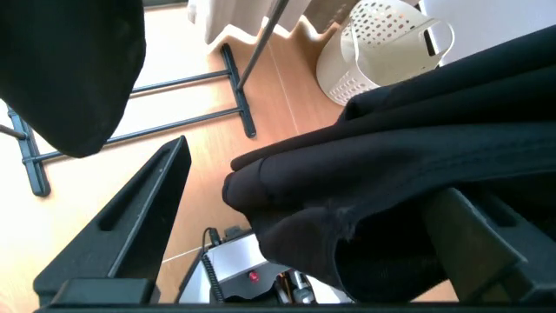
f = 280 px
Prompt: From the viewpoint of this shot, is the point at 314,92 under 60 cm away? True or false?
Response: false

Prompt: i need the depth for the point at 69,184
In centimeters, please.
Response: 97.5 cm, roughly.

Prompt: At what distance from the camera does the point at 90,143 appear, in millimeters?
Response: 390 mm from the camera.

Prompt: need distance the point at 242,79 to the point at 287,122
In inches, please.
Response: Best guess: 11.6 in.

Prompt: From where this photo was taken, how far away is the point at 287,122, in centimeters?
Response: The depth is 126.2 cm.

